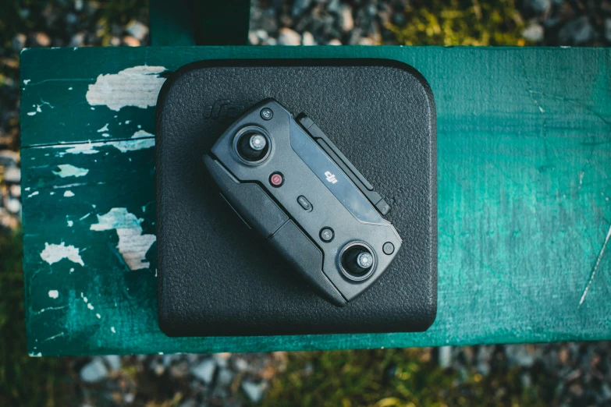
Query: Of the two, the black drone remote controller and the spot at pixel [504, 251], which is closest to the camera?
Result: The black drone remote controller
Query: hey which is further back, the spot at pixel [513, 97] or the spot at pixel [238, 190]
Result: The spot at pixel [513, 97]
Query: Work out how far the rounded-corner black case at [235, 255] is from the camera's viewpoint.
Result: Roughly 49.7 centimetres
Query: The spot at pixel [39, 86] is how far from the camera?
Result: Roughly 53.7 centimetres
